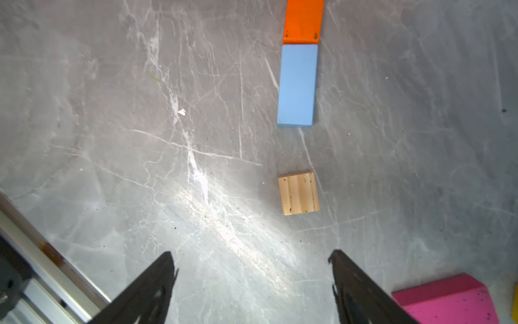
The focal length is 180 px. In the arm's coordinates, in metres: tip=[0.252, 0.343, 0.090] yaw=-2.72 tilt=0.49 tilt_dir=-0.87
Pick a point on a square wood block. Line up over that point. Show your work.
Square wood block: pixel (298, 193)
Spot straight below the gripper: (266, 217)
Offset right in the picture ≈ 0.028 m
Offset up in the picture ≈ 0.025 m
Picture right, in the arm's axes = (cos(yaw), sin(yaw)) = (cos(-2.72), sin(-2.72)) = (-0.912, -0.409)
Picture up, in the arm's axes = (-sin(yaw), cos(yaw)) = (0.409, -0.912)
Move = offset right * picture right + offset up * picture up = 0.028 * (-0.912, -0.409) + 0.025 * (0.409, -0.912) = (-0.015, -0.034) m
New position = tip + move = (0.252, 0.343) + (-0.015, -0.034) = (0.237, 0.309) m
Length of the move = sqrt((-0.015)^2 + (-0.034)^2) = 0.037 m
Lined up already (within 0.02 m)? 0.037 >= 0.02, so no
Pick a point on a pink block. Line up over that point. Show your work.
Pink block: pixel (445, 300)
Spot straight below the gripper: (266, 217)
Offset right in the picture ≈ 0.139 m
Offset up in the picture ≈ -0.048 m
Picture right, in the arm's axes = (cos(yaw), sin(yaw)) = (cos(-2.72), sin(-2.72)) = (-0.912, -0.409)
Picture up, in the arm's axes = (-sin(yaw), cos(yaw)) = (0.409, -0.912)
Move = offset right * picture right + offset up * picture up = 0.139 * (-0.912, -0.409) + (-0.048) * (0.409, -0.912) = (-0.146, -0.013) m
New position = tip + move = (0.252, 0.343) + (-0.146, -0.013) = (0.106, 0.330) m
Length of the move = sqrt((-0.146)^2 + (-0.013)^2) = 0.147 m
Lined up already (within 0.02 m)? 0.147 >= 0.02, so no
